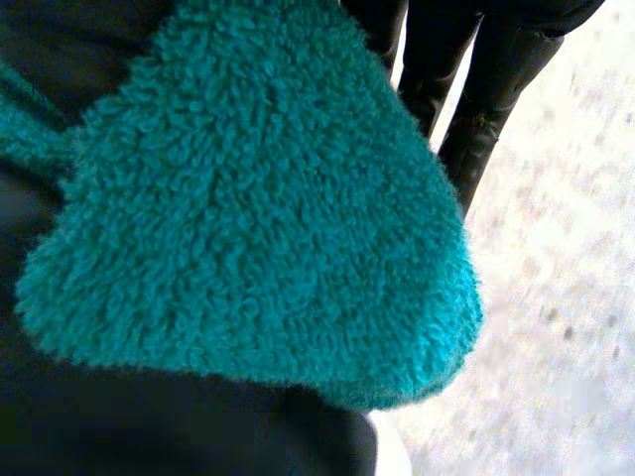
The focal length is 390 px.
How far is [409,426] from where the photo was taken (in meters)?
0.42

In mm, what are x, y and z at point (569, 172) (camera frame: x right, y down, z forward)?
(272, -67, 414)

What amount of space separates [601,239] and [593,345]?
107mm

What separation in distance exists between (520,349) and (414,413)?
131mm

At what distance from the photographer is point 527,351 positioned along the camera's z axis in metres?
0.40

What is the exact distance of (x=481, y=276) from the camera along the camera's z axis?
0.43 m

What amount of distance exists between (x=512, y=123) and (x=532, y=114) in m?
0.02

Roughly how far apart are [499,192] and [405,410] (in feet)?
0.86

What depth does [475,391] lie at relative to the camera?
411 millimetres

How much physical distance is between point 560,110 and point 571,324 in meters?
0.23

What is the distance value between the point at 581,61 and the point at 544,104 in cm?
6.0

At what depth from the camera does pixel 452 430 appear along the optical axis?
1.350 ft

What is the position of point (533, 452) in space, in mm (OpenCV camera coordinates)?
(219, 218, 386)

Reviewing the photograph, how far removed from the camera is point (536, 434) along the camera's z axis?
1.272ft

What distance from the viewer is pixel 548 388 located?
391mm

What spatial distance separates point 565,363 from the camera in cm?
38.9

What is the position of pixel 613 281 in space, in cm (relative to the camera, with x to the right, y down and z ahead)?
(29.9, 4.6, 38.7)

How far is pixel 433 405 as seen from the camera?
1.379 ft
